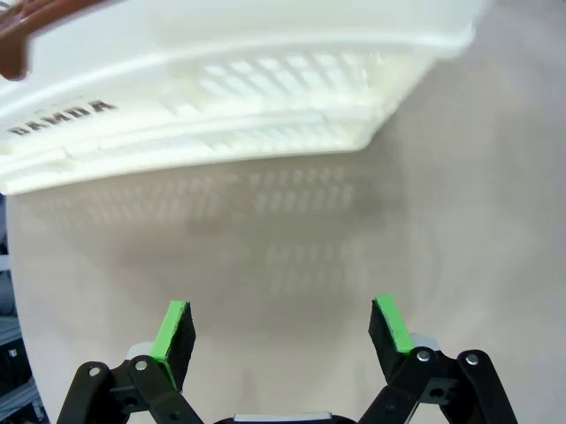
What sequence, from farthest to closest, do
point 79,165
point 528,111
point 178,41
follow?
point 528,111, point 79,165, point 178,41

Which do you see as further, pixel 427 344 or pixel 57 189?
pixel 57 189

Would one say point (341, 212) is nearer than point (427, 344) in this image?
No

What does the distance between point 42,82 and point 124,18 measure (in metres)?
0.04

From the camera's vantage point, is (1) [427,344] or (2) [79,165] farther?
(2) [79,165]

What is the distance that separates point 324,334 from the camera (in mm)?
249

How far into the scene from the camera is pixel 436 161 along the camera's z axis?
0.25 meters

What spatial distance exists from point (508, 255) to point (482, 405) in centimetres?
23.7

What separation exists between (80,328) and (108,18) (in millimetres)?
293

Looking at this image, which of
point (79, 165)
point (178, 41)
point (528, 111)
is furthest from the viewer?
point (528, 111)

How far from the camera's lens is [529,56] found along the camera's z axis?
0.25m

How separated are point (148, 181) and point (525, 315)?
379 mm

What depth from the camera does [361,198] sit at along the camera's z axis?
0.25m

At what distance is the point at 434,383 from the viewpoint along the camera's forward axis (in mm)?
85

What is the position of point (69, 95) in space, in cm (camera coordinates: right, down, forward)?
(-8.0, -4.6, 9.6)

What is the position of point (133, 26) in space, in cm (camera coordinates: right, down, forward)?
(-4.0, -5.2, 6.9)

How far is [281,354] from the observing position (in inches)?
9.83

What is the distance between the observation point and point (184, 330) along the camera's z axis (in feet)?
0.40

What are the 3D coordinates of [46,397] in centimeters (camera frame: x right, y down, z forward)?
(-27.4, 21.0, 25.5)

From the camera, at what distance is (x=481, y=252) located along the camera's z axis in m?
0.25

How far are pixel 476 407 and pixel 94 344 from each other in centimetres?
30.9

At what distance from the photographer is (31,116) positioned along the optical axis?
0.12 m

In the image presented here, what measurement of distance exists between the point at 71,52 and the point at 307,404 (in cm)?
28.8
